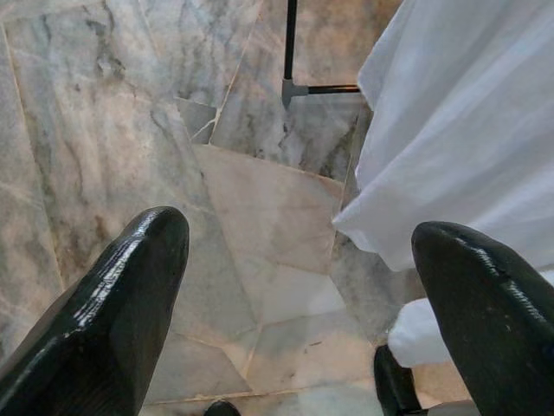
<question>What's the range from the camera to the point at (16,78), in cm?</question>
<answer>76.7 centimeters.</answer>
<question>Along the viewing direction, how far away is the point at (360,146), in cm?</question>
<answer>79.8 centimeters.</answer>
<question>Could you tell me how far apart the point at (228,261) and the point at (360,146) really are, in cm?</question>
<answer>39.0 centimeters.</answer>
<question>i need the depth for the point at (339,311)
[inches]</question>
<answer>26.7 inches.</answer>
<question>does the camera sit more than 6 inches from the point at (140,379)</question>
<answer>No.</answer>
